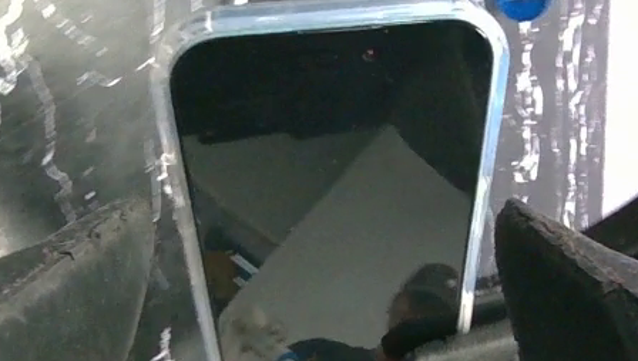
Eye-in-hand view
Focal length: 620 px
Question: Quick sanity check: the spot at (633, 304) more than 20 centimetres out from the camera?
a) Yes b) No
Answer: b

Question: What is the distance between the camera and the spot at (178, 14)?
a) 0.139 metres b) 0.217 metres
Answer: b

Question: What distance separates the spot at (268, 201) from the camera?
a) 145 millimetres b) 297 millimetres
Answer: a

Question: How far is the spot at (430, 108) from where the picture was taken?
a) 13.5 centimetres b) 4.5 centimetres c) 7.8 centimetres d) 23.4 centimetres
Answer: a

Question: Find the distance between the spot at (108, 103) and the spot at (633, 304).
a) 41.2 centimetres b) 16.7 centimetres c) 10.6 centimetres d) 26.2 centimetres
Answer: b

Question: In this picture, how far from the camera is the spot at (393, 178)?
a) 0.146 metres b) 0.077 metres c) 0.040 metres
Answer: a

